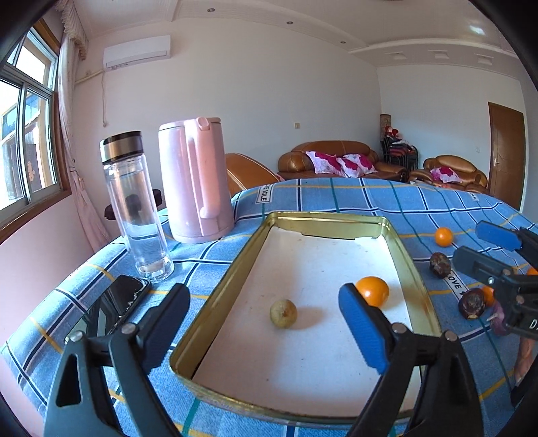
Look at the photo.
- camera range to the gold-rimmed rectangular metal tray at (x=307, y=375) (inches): 5
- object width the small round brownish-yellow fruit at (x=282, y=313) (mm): 25
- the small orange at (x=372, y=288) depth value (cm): 18
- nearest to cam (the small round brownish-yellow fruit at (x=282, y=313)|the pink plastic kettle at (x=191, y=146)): small round brownish-yellow fruit
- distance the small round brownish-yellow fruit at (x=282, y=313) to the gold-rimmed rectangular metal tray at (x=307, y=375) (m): 0.06
